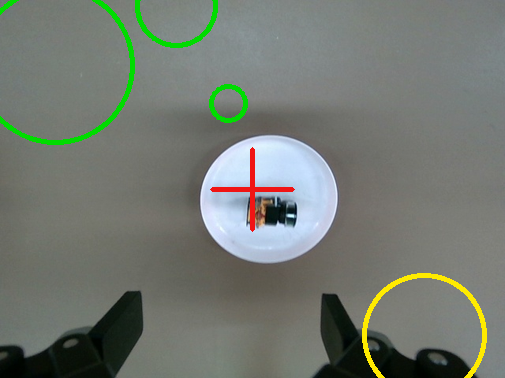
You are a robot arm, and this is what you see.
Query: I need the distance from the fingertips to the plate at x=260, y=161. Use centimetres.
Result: 26.6 cm.
